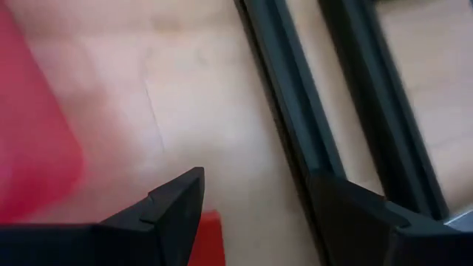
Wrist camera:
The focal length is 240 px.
Q1. Is the red block @ 211,238 right of the gripper or left of it?
A1. left

Q2. In this picture, how far from the camera is the red block @ 211,238? No need to be exact.
A2. approximately 12 centimeters

